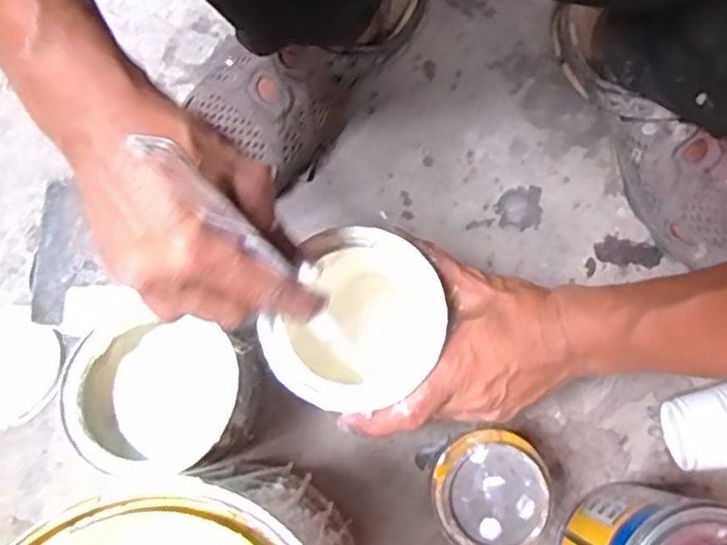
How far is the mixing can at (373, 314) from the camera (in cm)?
42.0
